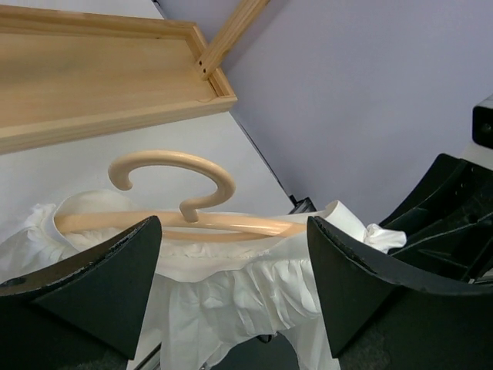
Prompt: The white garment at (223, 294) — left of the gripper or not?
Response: yes

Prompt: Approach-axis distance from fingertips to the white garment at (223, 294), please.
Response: 1.5 centimeters

